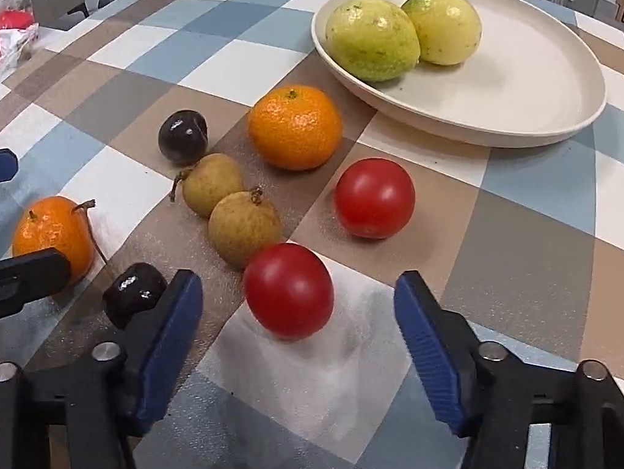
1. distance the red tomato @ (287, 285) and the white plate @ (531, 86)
roughly 20.1 cm
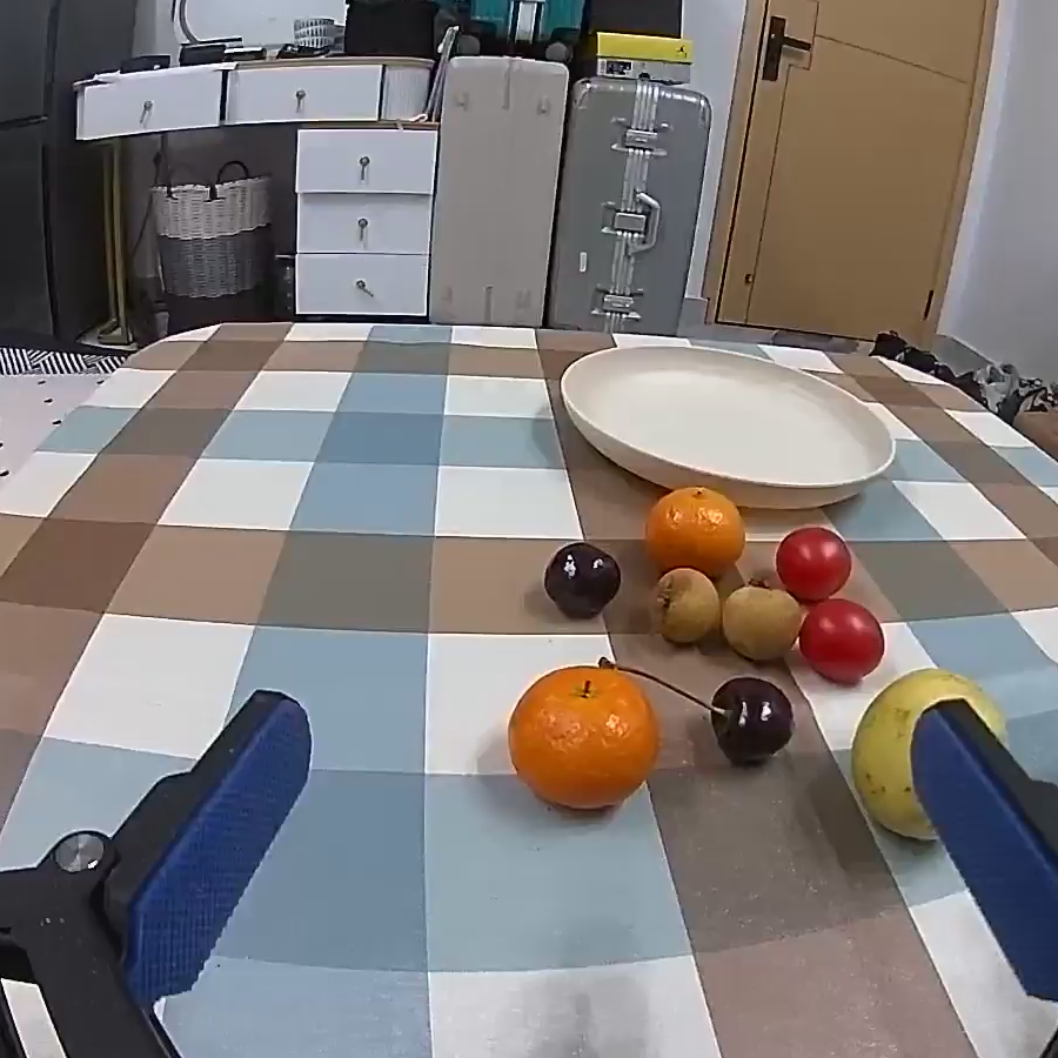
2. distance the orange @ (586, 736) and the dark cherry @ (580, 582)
roughly 8.6 cm
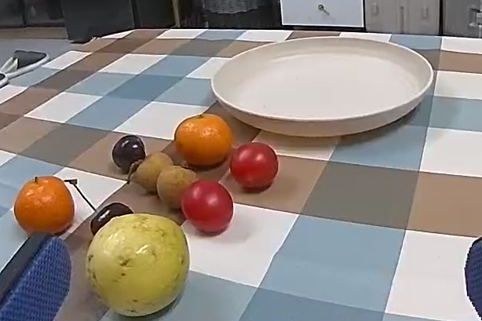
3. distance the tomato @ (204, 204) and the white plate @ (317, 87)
roughly 21.4 cm
